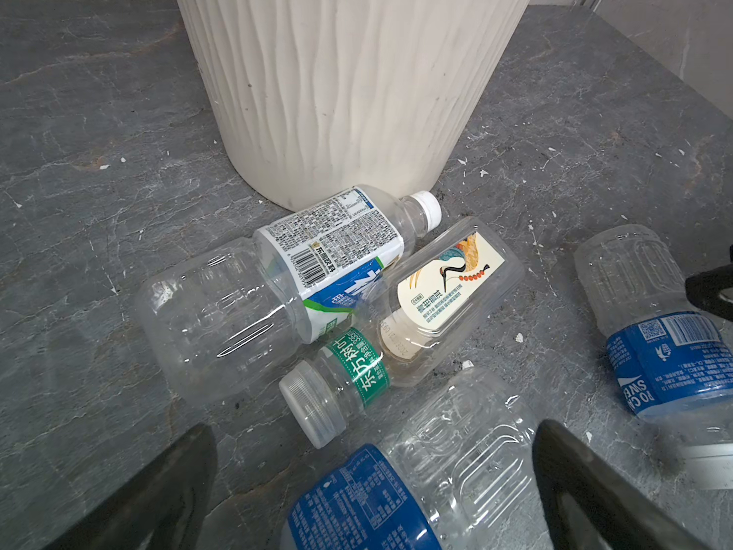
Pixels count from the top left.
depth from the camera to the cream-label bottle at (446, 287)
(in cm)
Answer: 19.6cm
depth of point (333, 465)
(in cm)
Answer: 19.9cm
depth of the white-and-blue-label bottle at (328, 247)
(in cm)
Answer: 19.2cm
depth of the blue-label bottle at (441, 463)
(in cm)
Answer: 15.4cm
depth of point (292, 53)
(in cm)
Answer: 16.3cm
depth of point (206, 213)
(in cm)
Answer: 26.8cm
